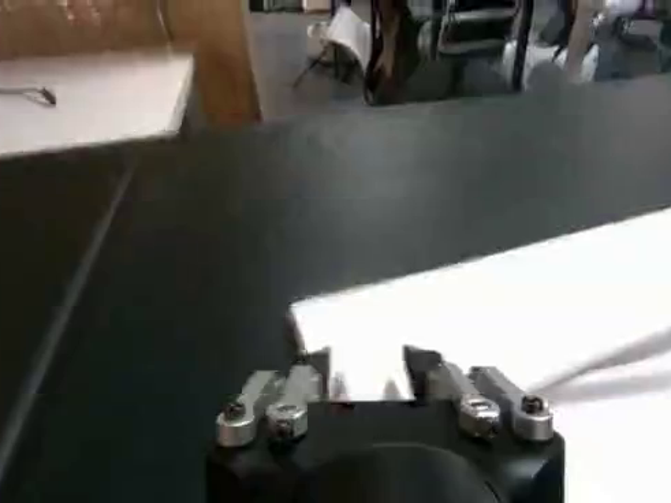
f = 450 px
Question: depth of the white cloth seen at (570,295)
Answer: Approx. 29.6 cm.

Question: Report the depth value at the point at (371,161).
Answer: Approx. 50.8 cm.

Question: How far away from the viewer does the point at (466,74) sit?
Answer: Approx. 163.6 cm.

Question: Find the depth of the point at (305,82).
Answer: Approx. 362.5 cm.

